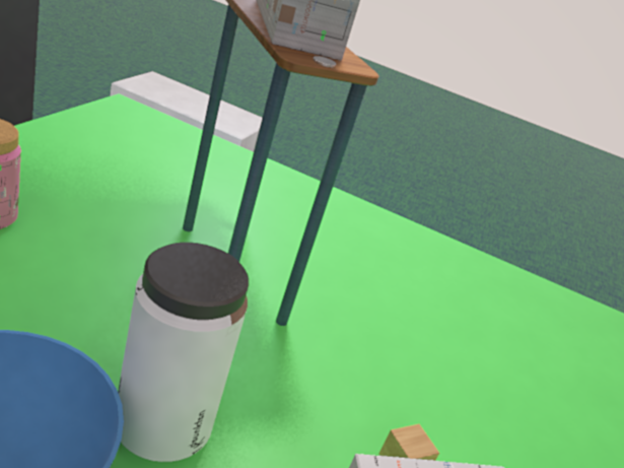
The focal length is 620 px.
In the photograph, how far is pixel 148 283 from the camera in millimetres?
391

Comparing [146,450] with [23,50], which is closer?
[146,450]

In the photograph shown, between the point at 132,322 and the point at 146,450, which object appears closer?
the point at 132,322

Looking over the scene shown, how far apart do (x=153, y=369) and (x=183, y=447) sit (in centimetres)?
7.9

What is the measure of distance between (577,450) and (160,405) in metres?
0.41

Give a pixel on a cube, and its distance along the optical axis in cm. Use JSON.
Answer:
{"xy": [409, 444], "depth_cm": 50.0}

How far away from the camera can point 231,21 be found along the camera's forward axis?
1.992 ft

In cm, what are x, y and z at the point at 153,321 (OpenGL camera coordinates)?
(-10.0, -5.5, -39.1)

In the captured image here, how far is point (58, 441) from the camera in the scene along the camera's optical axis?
43.7cm

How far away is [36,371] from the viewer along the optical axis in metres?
0.45

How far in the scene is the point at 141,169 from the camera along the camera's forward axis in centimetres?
82.6

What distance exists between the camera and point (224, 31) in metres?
0.61

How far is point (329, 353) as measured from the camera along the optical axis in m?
0.61

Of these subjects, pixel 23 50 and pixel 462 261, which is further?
pixel 23 50

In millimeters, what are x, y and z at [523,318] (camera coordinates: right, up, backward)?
(265, -106, -776)

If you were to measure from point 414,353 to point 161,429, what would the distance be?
306 mm

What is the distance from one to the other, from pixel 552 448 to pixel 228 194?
0.49 meters

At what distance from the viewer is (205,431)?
460 millimetres
